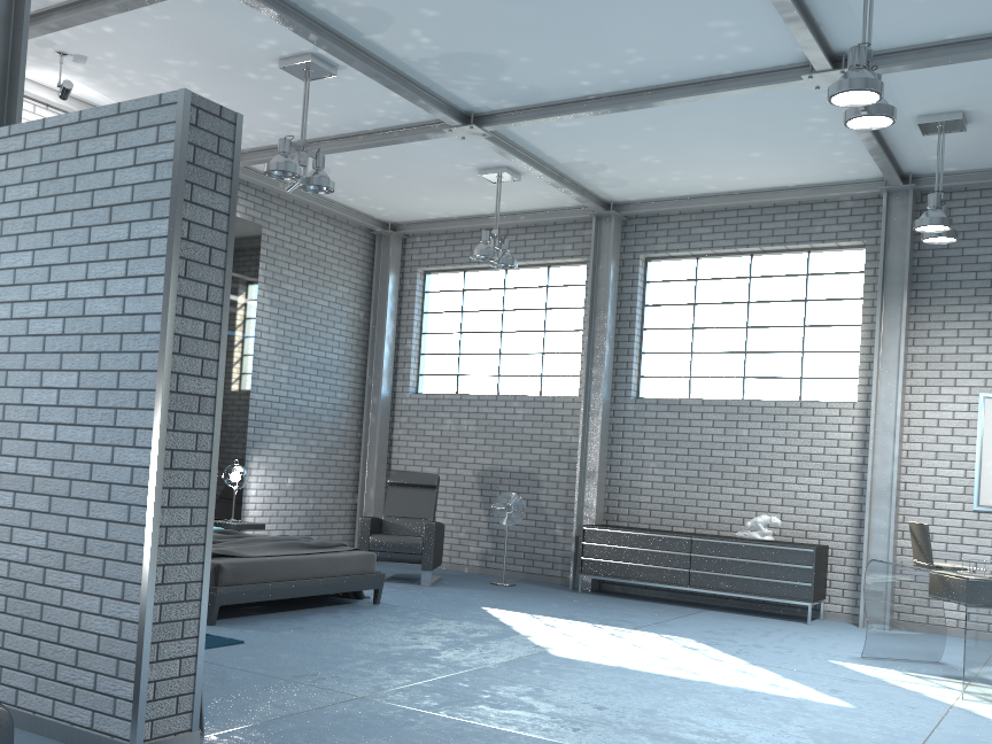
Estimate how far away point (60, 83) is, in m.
7.434
